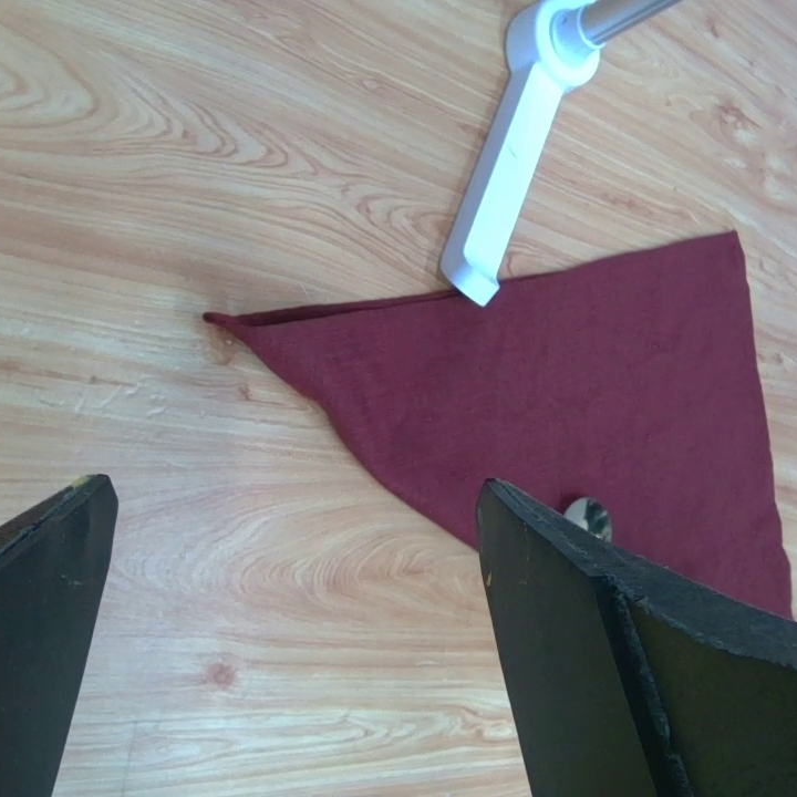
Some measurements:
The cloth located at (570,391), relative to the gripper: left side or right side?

right

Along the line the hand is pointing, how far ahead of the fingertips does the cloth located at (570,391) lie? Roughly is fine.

9 in

